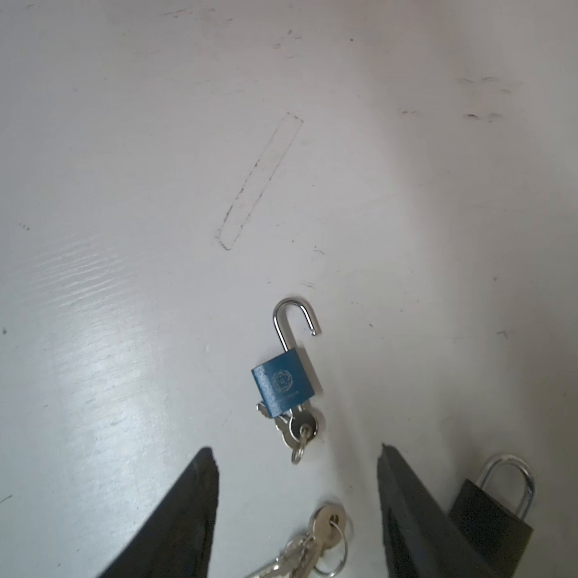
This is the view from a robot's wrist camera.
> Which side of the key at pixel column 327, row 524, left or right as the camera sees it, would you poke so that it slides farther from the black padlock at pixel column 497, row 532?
Right.
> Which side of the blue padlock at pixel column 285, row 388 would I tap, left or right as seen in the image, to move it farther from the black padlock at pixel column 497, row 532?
Right.
